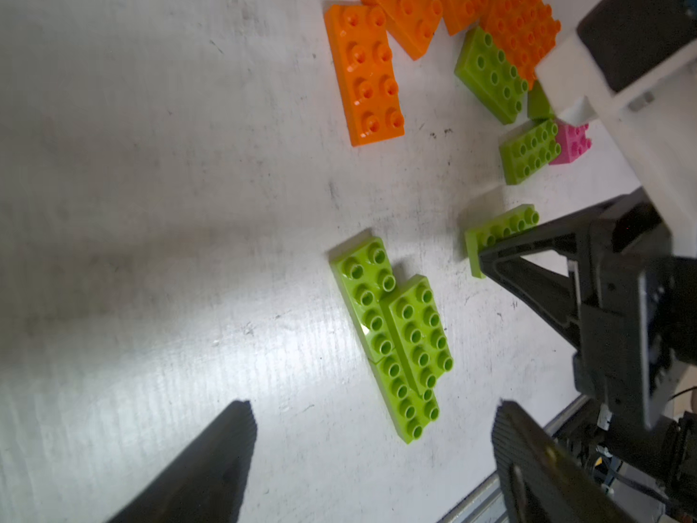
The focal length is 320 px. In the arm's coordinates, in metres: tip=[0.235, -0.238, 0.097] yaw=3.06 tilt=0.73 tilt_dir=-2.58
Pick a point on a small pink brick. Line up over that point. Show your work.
Small pink brick: at (571, 144)
Spot straight below the gripper: (279, 335)
Offset right in the picture ~ 0.241 m
Offset up in the picture ~ 0.114 m
Picture right, in the arm's axes = (cos(yaw), sin(yaw)) = (cos(3.06), sin(3.06)) = (-0.997, 0.082)
Picture up, in the arm's axes = (-sin(yaw), cos(yaw)) = (-0.082, -0.997)
Move = offset right * picture right + offset up * picture up = 0.241 * (-0.997, 0.082) + 0.114 * (-0.082, -0.997) = (-0.250, -0.094) m
Goal = tip + move = (0.235, -0.238) + (-0.250, -0.094) = (-0.015, -0.332) m
Distance to move = sqrt((-0.250)**2 + (-0.094)**2) = 0.267 m
Already lined up (within 0.02 m)? 0.267 >= 0.02, so no
